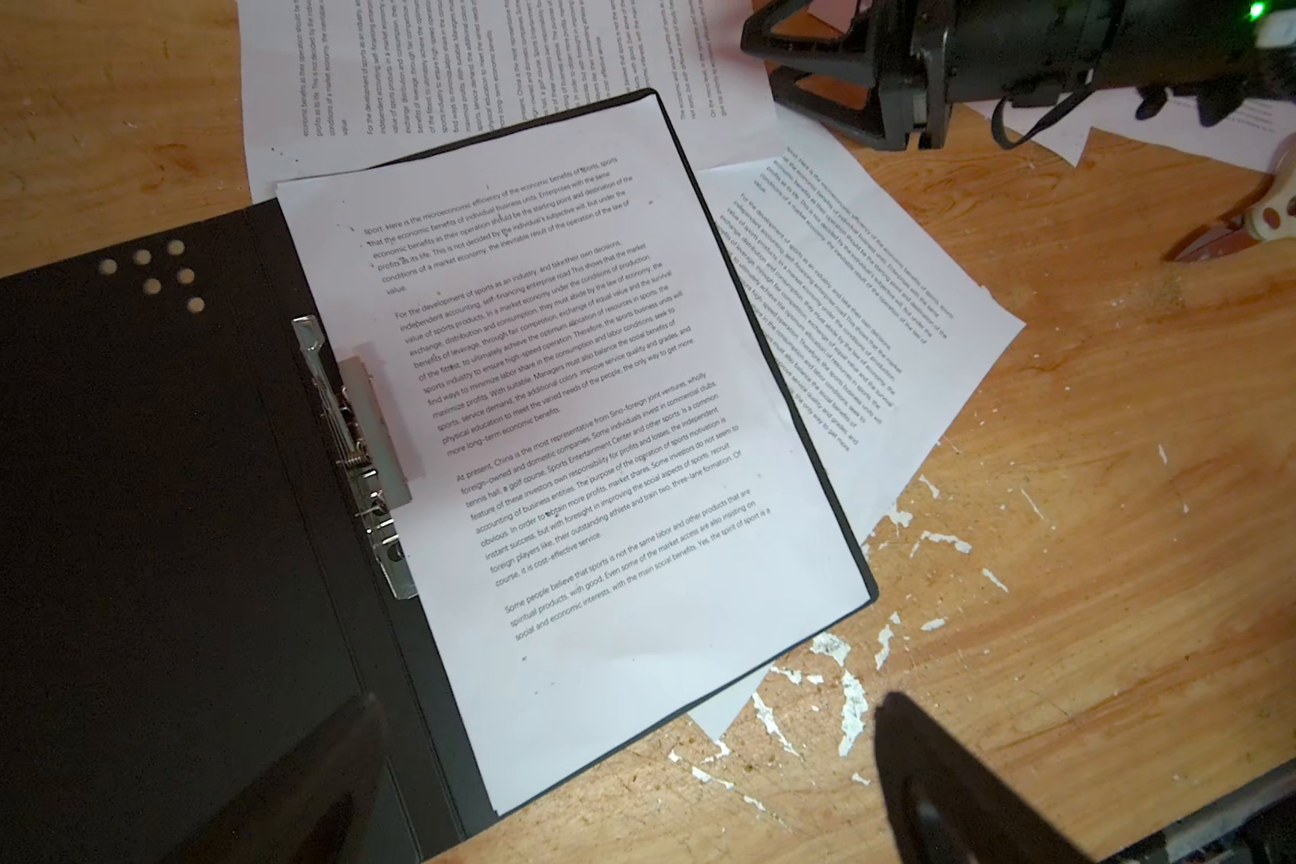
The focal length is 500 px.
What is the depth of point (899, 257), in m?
0.312
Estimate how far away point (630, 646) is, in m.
0.253
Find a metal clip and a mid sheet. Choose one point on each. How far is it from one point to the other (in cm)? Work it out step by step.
Metal clip: pixel (376, 484), depth: about 24.6 cm
Mid sheet: pixel (631, 547), depth: about 26.0 cm
Offset across the image: about 12.9 cm
Depth offset = 26.0 - 24.6 = 1.4 cm
Total distance = sqrt(offset across the image^2 + depth offset^2) = sqrt(12.9^2 + 1.4^2) = 13.0 cm
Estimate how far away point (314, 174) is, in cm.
26.6
